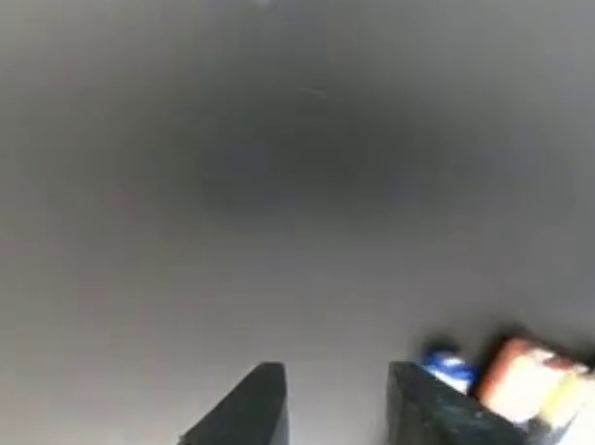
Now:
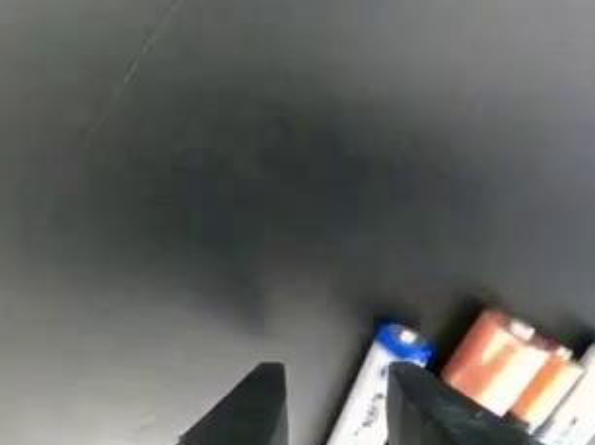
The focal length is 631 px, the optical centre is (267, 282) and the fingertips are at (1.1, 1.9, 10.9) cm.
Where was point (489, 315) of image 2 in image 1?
[516, 340]
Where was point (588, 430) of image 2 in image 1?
out of view
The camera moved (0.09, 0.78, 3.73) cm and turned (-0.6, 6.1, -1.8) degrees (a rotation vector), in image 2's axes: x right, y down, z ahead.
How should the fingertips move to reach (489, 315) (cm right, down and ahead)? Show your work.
Match in image 1: (516, 340)
Lens distortion: small
Corrected for the turn = (516, 340) rotated by (0.6, -6.1, 1.8) degrees = (439, 338)
Disparity in x = 439 - 489 = -50 px
Pixels from centre = 439 - 267 = 172 px
Depth = (focal length * move right - pixels from centre * move ahead) / disparity = (631 * 0.09 - 172 * 3.73) / (-50) = (56.79 - 641.56) / (-50) = -584.77 / (-50) = 11.7 cm
Right of the camera = (x - centre x) * depth / focal length = (489 - 267) * 11.7 / 631 = 4.1 cm
Down from the camera = (y - centre y) * depth / focal length = (315 - 282) * 11.7 / 631 = 0.6 cm
From the fingertips = (right, down, depth) - fingertips = (4.1, 0.6, 11.7) - (1.1, 1.9, 10.9) = (3.0, -1.3, 0.8) cm
Would the fingertips close on that exact spot? maybe
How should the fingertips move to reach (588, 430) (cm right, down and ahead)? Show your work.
Match in image 1: out of view, so can't triangulate
Estimated depth ≈ 12.1 cm
Right of the camera = (x - centre x) * depth / focal length = (588 - 267) * 12.1 / 631 = 6.2 cm
Down from the camera = (y - centre y) * depth / focal length = (430 - 282) * 12.1 / 631 = 2.8 cm
From the fingertips = (right, down, depth) - fingertips = (6.2, 2.8, 12.1) - (1.1, 1.9, 10.9) = (5.1, 0.9, 1.2) cm
Would the fingertips close on that exact spot? no
